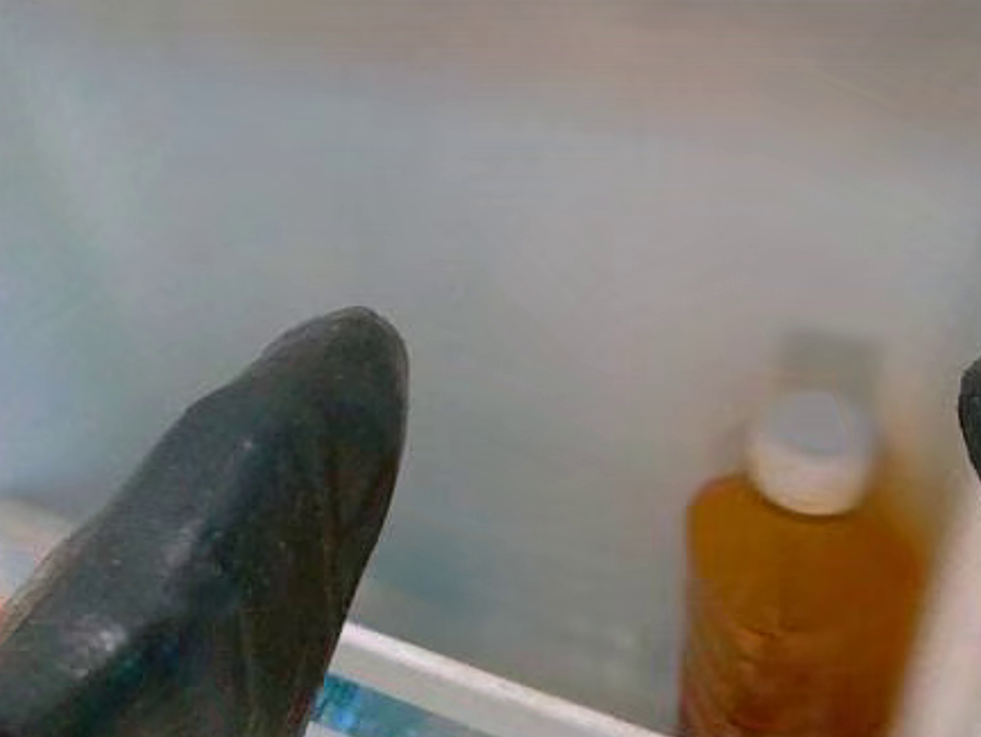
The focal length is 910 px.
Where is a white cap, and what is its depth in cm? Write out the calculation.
Position in the image: (812, 443)
Edges: (755, 424), (867, 480)
Apparent size = √((867 - 755)² + (480 - 424)²) = 125 px
Real size ≈ 3.1 cm
Distance = focal length · real size / apparent size = 910 · 3.1 / 125 = 22.6 cm
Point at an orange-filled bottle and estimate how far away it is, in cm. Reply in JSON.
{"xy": [807, 563], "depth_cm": 22.7}
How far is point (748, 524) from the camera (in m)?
0.238
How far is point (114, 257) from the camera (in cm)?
33.4
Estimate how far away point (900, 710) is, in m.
0.223
